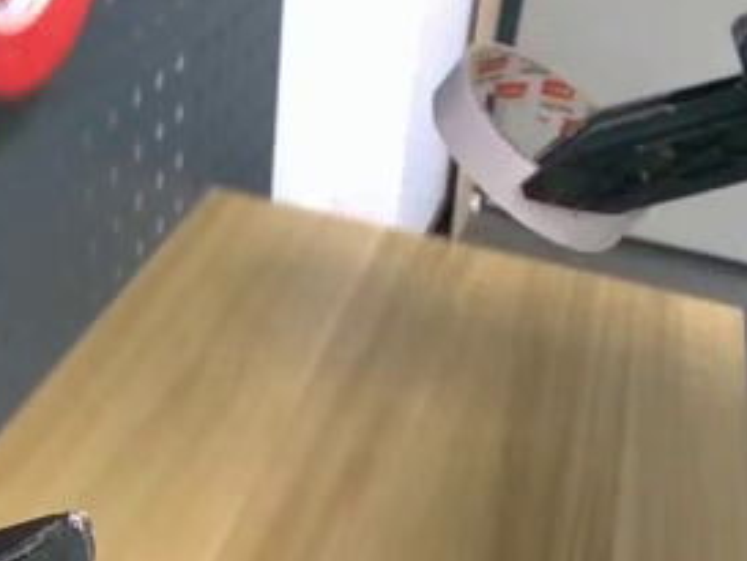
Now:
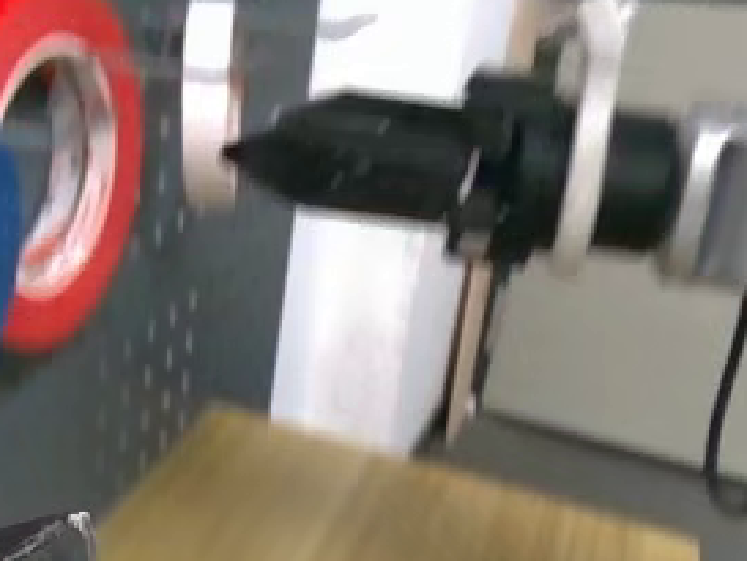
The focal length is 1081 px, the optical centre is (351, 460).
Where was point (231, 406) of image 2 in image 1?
[230, 189]
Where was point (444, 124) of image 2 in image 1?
moved
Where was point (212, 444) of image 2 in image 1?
[212, 229]
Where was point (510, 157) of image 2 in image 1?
moved
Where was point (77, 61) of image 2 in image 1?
out of view
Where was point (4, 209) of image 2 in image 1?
out of view
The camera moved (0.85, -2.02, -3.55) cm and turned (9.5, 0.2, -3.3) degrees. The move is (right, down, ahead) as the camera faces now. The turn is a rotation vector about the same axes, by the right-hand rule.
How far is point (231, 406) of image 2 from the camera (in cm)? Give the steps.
Same point in image 1: (230, 189)
Lens distortion: small
Corrected for the turn = (230, 189) rotated by (-9.5, -0.2, 3.3) degrees = (240, 367)
Shift in y = 367 - 406 = -39 px
Pixels from centre = 367 - 460 = -93 px
Depth = (focal length * move down - pixels from centre * move ahead) / shift = (1081 * (-2.02) - (-93) * (-3.55)) / (-39) = (-2183.62 - 330.15) / (-39) = -2513.77 / (-39) = 64.5 cm
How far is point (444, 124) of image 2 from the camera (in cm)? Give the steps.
Same point in image 1: it moved, so can't triangulate
Depth by eye ~ 35.1 cm
